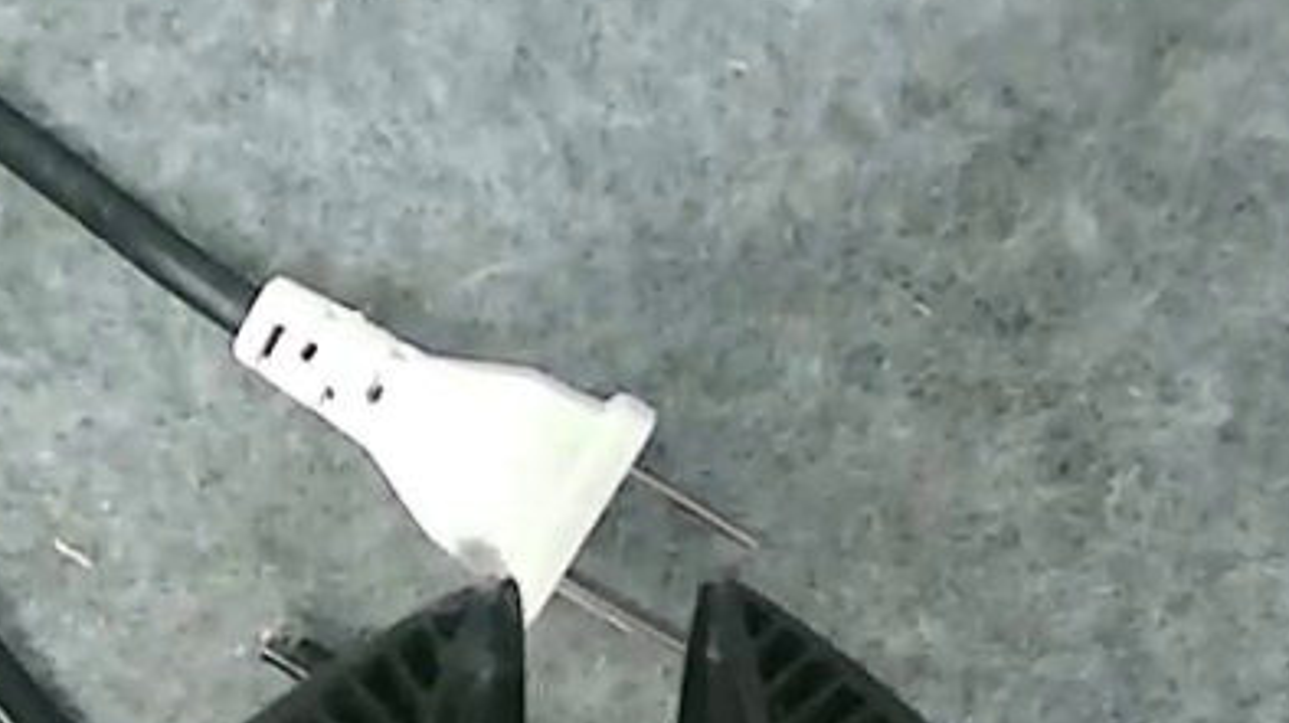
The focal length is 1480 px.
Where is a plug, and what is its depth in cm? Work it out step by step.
Pixel: (453, 430)
Edges: (423, 524), (548, 373)
Span in pixels = sqrt((548 - 423)**2 + (524 - 373)**2) = 196 px
True span ~ 1.9 cm
Distance = focal length * true span / span in pixels = 1480 * 1.9 / 196 = 14.3 cm
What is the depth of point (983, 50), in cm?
15.1
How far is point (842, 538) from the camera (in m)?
0.16
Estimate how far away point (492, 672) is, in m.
0.12
